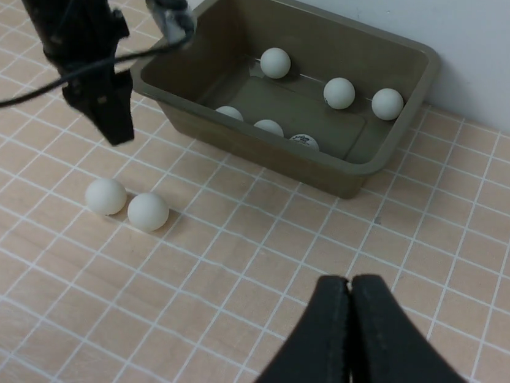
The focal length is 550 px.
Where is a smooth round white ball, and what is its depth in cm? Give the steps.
Pixel: (105, 193)
Edges: (105, 178), (105, 215)
Size in pixels = 215 - 178 = 37 px
True size ≈ 3.8 cm
Distance = focal length · true size / size in pixels = 550 · 3.8 / 37 = 56.5 cm
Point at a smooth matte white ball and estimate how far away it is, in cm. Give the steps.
Pixel: (339, 89)
Edges: (323, 96), (354, 90)
Size in pixels = √((354 - 323)² + (96 - 90)²) = 32 px
True size ≈ 3.9 cm
Distance = focal length · true size / size in pixels = 550 · 3.9 / 32 = 67.0 cm
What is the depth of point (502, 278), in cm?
57.8
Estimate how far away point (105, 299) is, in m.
0.541
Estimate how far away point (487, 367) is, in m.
0.518
